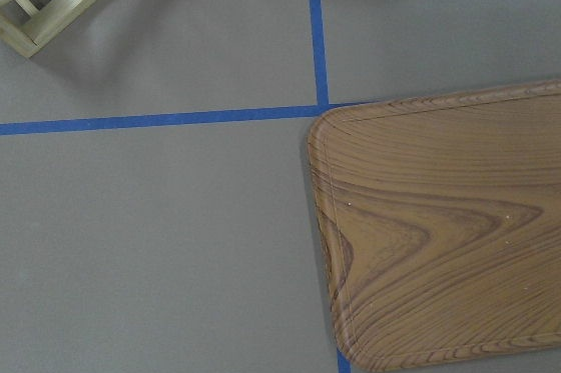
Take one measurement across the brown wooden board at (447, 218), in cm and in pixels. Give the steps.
Real size ≈ 21.3 cm
Edges: (432, 98), (465, 359)
Apparent size = √((465 - 432)² + (359 - 98)²) = 263 px
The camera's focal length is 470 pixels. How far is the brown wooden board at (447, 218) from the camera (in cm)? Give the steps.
Depth = focal length · real size / apparent size = 470 · 21.3 / 263 = 38.1 cm
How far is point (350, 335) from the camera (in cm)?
37.3
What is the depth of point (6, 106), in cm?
40.8
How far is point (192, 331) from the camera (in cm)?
38.5
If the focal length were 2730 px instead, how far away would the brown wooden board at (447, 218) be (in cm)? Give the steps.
Depth = focal length · real size / apparent size = 2730 · 21.3 / 263 = 221.1 cm
